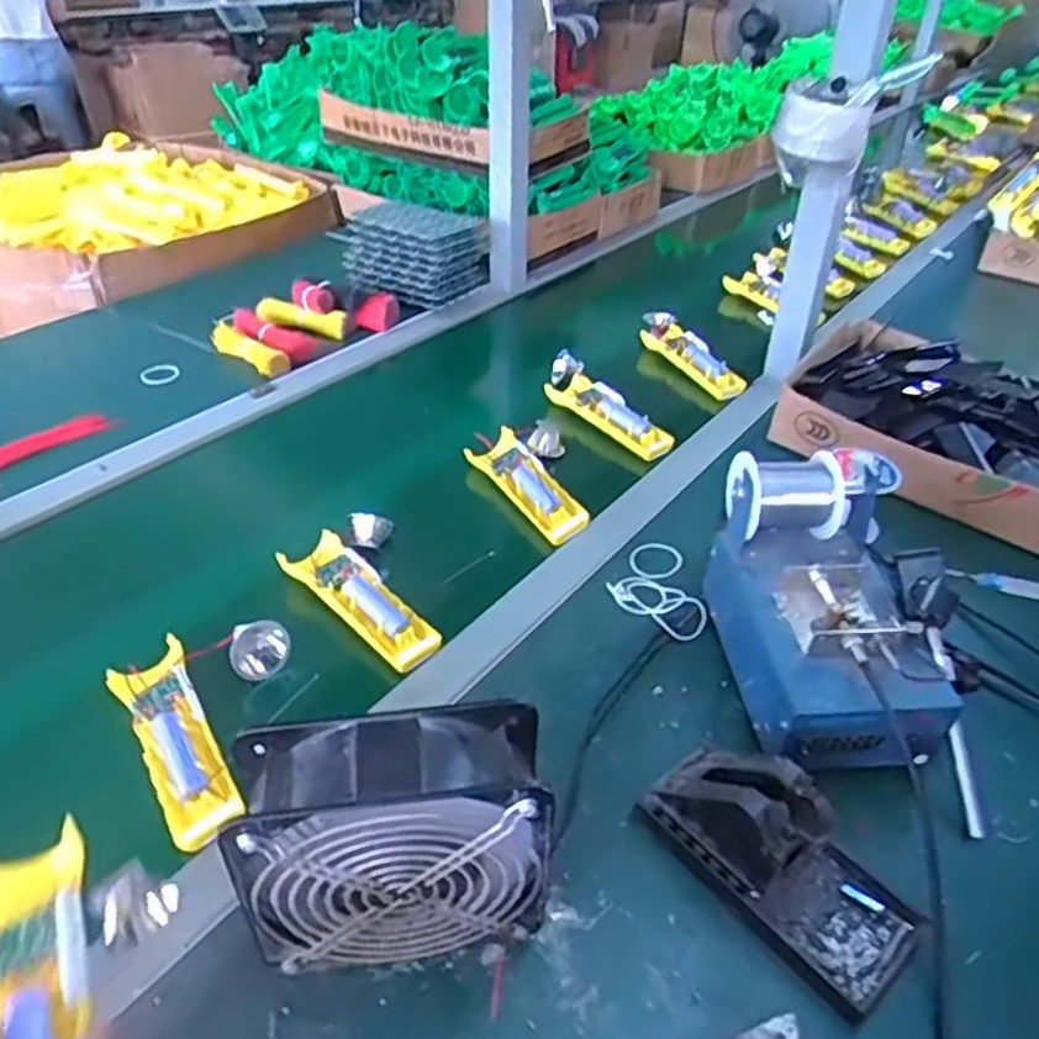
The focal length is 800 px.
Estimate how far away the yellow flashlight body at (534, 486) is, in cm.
76.6
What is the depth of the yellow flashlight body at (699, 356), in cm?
98.0
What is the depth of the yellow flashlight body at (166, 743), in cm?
52.6
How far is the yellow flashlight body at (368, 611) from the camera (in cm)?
63.9
